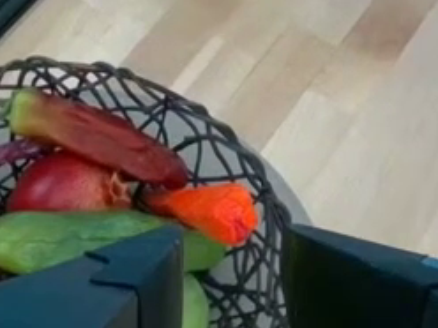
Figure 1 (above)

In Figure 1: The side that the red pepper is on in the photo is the left.
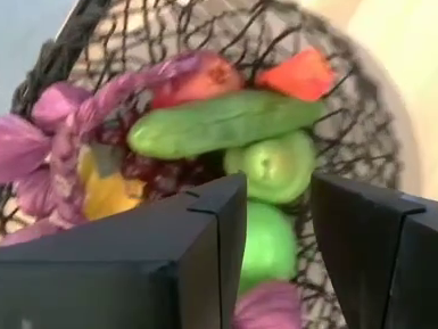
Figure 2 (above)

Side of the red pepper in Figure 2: right.
